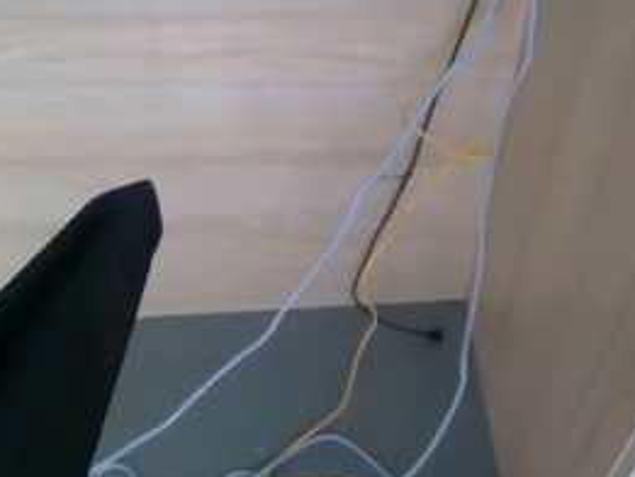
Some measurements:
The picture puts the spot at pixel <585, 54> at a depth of 737 mm.
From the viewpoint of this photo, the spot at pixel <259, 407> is 1150 mm away.
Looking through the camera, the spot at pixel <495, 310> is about 1075 mm away.
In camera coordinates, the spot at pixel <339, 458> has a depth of 1105 mm.
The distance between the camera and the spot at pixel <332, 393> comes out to 1161 mm.
